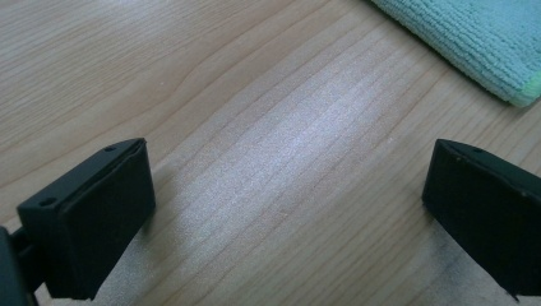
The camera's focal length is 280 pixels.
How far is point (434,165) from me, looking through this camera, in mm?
81 mm
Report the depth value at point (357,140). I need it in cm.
10.5 cm
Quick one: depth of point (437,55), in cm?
12.2 cm
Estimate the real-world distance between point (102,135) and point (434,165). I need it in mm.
115 mm
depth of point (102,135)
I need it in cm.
10.5 cm
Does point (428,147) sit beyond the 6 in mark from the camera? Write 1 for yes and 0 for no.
0
